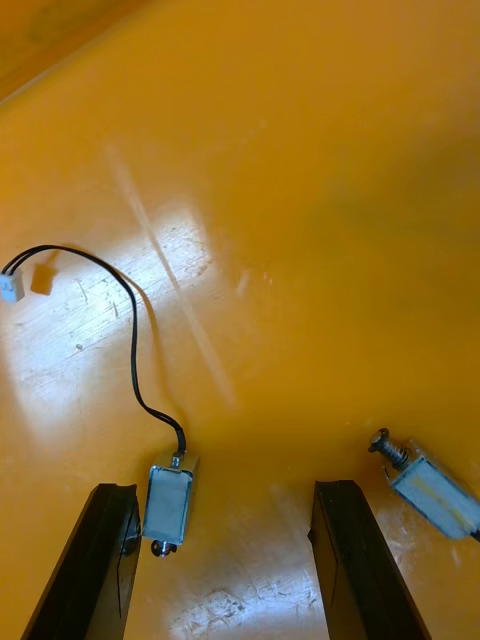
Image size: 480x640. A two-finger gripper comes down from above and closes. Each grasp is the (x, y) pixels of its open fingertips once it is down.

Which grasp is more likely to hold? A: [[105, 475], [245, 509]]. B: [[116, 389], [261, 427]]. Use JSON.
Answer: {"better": "A", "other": "misses"}

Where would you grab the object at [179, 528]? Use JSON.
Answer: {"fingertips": [[114, 488], [233, 516]]}

